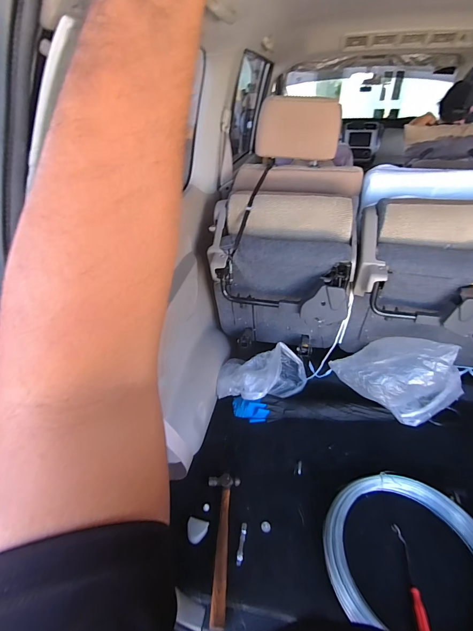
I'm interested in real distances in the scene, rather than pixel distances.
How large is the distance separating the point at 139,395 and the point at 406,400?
1.187 metres

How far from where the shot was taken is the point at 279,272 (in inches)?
41.41

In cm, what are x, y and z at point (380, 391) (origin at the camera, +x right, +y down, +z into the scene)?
(48.9, 25.9, 107.3)

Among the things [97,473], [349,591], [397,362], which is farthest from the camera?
[397,362]

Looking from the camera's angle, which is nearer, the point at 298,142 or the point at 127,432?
the point at 127,432

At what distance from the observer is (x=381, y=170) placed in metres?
1.095

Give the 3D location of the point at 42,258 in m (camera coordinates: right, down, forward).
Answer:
(-0.088, -0.026, 0.144)

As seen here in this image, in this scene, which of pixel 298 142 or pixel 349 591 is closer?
pixel 349 591

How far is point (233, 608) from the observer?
762 millimetres

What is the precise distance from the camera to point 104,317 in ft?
0.509

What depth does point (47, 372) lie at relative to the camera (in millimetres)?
149

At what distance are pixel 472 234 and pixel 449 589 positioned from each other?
0.951 meters

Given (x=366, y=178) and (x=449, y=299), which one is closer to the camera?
(x=449, y=299)

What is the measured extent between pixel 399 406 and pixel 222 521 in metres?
0.713

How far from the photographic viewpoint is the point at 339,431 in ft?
3.773

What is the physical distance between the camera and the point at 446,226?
96.0 centimetres

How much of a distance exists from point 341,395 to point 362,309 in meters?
0.385

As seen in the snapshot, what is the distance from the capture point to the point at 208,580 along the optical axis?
0.819 m

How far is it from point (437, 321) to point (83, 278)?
108.5 cm

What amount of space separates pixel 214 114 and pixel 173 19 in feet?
3.421

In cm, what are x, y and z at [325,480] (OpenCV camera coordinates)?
(28.3, 52.6, 101.0)

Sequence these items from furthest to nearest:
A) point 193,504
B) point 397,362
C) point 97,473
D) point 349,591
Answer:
point 397,362 → point 193,504 → point 349,591 → point 97,473

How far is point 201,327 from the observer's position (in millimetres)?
1221
